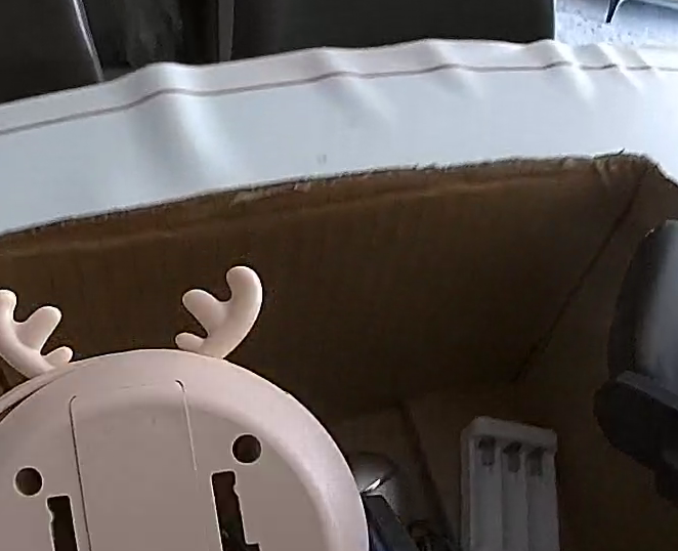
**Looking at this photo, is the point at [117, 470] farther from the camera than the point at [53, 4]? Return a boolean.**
false

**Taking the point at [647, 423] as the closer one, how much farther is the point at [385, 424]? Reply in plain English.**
From the camera, the point at [385, 424] is more distant than the point at [647, 423] by 0.168 m.

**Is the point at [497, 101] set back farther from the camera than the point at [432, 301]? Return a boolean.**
true

